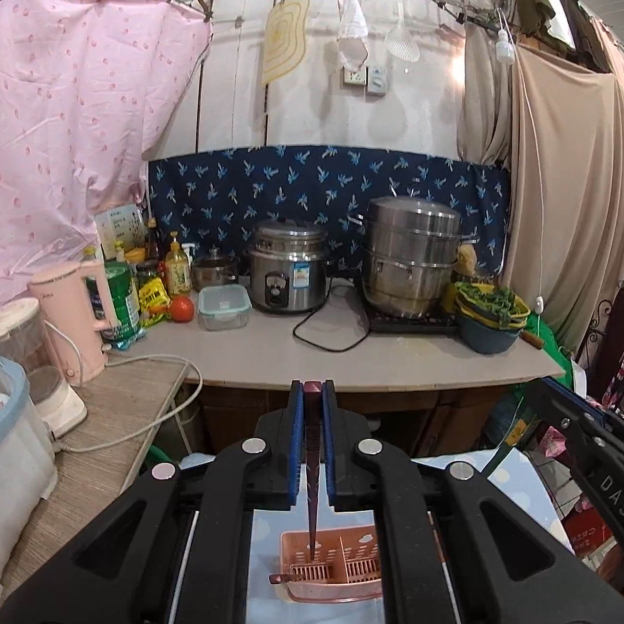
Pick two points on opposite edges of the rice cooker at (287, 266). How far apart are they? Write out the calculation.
True size ≈ 22.5 cm
Opposite edges: (250, 268), (325, 266)
Size in pixels = √((325 − 250)² + (268 − 266)²) = 75 px
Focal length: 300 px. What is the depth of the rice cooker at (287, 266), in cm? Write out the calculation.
Depth = focal length × true size / size in pixels = 300 × 22.5 / 75 = 90.0 cm
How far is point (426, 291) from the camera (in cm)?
77.9
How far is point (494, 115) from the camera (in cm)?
81.5
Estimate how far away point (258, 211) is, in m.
1.045
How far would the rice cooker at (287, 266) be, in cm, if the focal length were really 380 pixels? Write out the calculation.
Depth = focal length × true size / size in pixels = 380 × 22.5 / 75 = 114.0 cm
